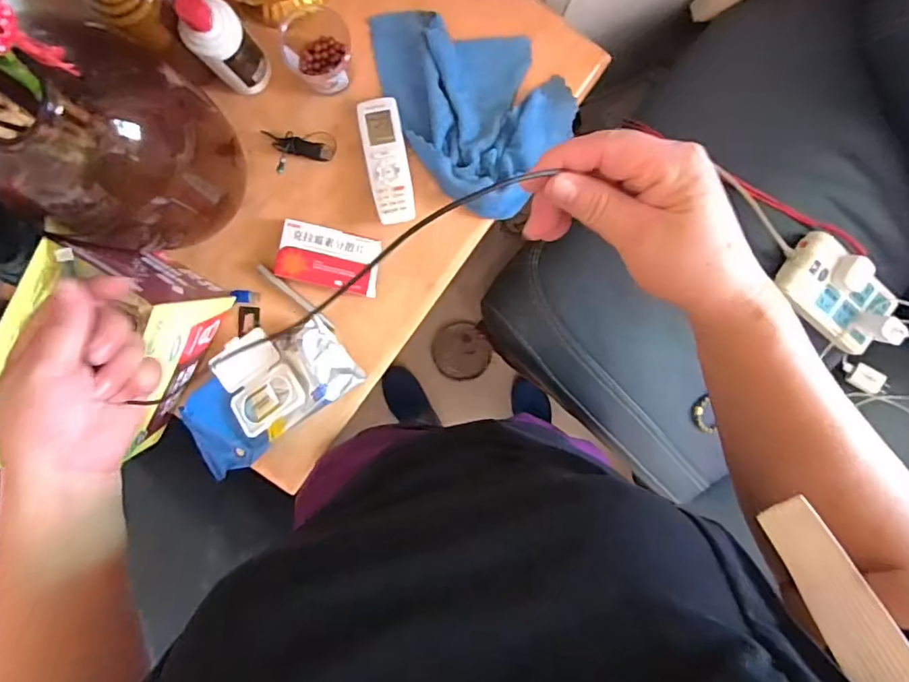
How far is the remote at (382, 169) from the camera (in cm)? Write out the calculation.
Edge pixels: (374, 98), (398, 223)
Actual size ≈ 16.4 cm
Size in pixels = sqrt((398 - 374)^2 + (223 - 98)^2) = 127 px
Focal length ≈ 530 px
Depth = focal length * actual size / size in pixels = 530 * 16.4 / 127 = 68.4 cm
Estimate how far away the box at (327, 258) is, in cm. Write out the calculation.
Edge pixels: (278, 248), (377, 271)
Actual size ≈ 13.3 cm
Size in pixels = sqrt((377 - 278)^2 + (271 - 248)^2) = 102 px
Depth = focal length * actual size / size in pixels = 530 * 13.3 / 102 = 69.1 cm
